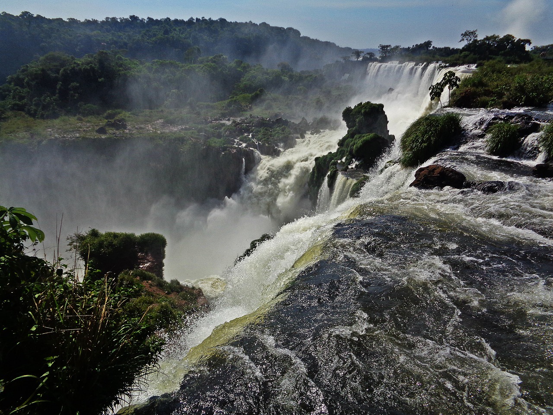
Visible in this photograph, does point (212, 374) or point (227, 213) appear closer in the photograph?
point (212, 374)

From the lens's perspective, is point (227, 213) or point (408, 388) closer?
point (408, 388)

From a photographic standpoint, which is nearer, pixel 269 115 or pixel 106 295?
pixel 106 295

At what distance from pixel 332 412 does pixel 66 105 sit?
51.0 m

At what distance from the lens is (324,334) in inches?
211

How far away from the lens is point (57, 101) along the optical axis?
137ft

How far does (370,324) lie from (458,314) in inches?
61.8

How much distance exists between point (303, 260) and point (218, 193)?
25.8m

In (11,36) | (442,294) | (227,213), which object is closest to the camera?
(442,294)

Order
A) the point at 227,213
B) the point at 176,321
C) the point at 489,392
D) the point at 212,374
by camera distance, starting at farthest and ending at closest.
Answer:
the point at 227,213
the point at 176,321
the point at 212,374
the point at 489,392

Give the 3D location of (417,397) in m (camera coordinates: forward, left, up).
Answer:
(4.12, -1.90, -2.55)

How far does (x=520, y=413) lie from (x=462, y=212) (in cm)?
606

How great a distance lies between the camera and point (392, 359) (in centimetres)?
469

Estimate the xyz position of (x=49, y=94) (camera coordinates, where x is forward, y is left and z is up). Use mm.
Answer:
(42781, 31651, 15841)

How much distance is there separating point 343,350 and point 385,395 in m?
0.91

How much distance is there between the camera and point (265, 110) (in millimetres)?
53719

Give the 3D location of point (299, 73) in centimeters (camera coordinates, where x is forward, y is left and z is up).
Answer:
(7231, -546, 3157)

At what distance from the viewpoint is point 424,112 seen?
74.5ft

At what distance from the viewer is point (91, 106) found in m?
42.7

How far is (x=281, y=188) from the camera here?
27906mm

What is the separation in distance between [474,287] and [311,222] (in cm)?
646

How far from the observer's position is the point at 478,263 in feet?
22.1

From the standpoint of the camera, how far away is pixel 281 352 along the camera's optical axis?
5105 millimetres
